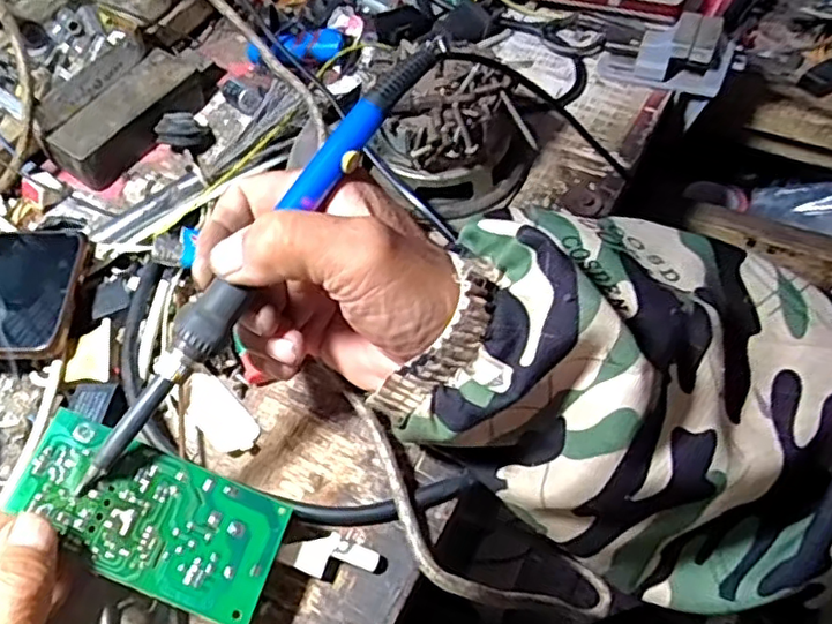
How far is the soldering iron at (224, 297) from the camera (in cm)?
27.3
